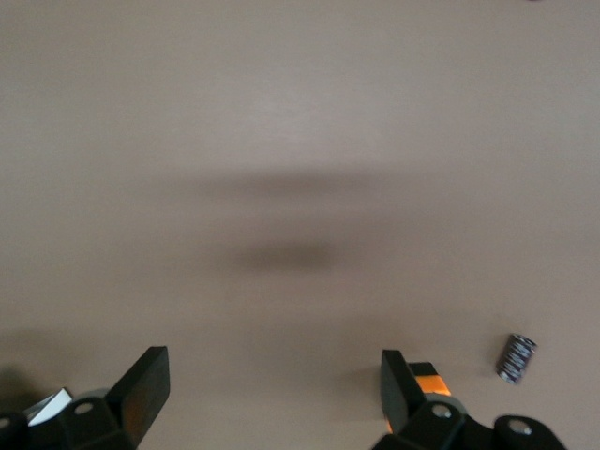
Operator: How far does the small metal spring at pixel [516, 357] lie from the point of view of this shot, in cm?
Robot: 48.7
